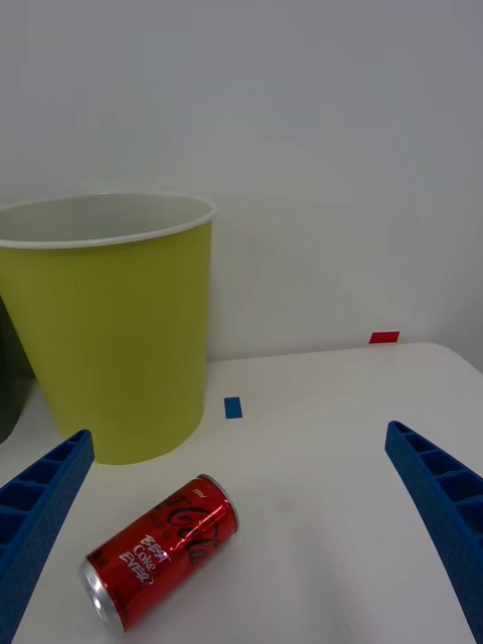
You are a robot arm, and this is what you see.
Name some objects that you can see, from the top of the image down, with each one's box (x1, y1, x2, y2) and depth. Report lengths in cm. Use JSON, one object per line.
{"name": "yellow-green bucket", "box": [0, 194, 215, 464], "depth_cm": 28.3}
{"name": "red soda can", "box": [79, 474, 238, 634], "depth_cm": 24.6}

